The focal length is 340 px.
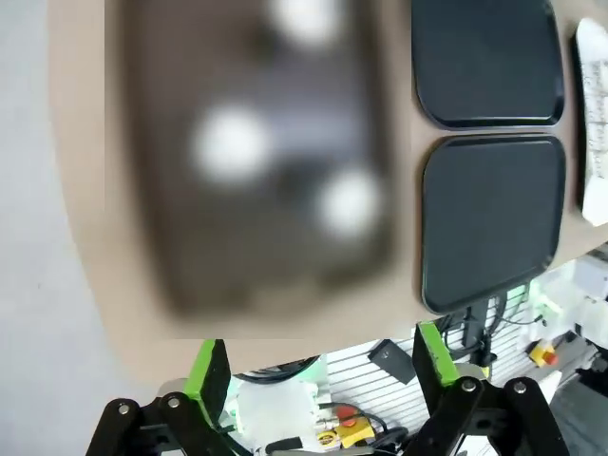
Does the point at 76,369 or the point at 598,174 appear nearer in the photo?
the point at 76,369

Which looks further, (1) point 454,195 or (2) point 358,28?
(1) point 454,195

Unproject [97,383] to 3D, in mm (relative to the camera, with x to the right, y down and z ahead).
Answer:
(-299, 193, 389)

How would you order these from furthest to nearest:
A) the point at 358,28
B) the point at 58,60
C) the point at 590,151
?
the point at 590,151, the point at 358,28, the point at 58,60

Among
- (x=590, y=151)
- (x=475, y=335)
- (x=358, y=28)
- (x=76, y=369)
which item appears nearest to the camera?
(x=358, y=28)

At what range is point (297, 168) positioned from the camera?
1.212 ft

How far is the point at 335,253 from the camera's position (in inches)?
16.46

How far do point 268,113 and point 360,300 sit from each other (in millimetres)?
266

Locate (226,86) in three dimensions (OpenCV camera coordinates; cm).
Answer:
(-8.6, -16.2, 31.9)

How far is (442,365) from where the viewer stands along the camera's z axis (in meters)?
0.103

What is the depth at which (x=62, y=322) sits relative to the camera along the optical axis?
0.348 m

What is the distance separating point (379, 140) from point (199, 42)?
23.0 cm

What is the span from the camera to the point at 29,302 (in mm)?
326

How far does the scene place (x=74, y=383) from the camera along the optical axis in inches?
14.93

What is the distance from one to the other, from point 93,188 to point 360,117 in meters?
0.306

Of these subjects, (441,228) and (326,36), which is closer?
(326,36)

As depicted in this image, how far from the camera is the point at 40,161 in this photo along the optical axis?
28.3 centimetres

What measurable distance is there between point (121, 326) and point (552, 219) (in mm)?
719

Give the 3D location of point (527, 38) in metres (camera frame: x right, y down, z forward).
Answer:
(0.343, -0.328, 0.394)

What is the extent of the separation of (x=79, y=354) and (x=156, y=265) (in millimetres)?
182

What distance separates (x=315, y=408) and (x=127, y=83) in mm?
664

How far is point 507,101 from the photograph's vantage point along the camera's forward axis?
420 mm

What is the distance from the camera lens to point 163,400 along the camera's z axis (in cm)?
9.0
